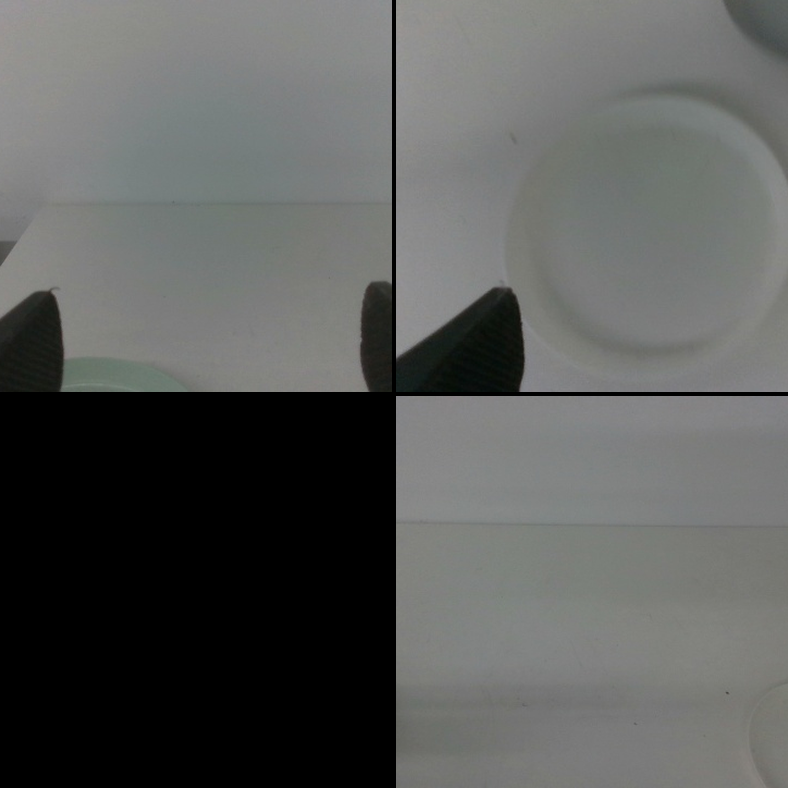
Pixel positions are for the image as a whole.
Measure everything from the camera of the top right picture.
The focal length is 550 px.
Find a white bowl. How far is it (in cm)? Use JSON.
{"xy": [652, 222], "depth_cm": 36.1}
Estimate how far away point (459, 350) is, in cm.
8.8
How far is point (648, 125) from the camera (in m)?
0.38
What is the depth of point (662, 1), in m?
0.41
